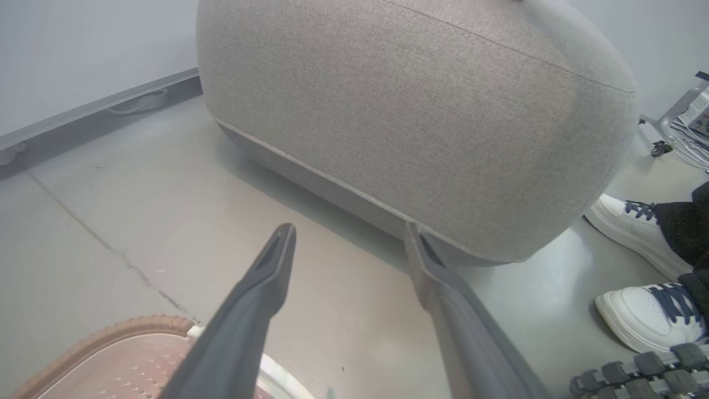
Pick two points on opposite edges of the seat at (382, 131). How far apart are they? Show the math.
True size ≈ 51.7 cm
Edge pixels: (223, 131), (635, 131)
Size in pixels = 635 - 223 = 412 px
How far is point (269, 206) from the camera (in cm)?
47.1
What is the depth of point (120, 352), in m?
0.187
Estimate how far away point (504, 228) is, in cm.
29.5
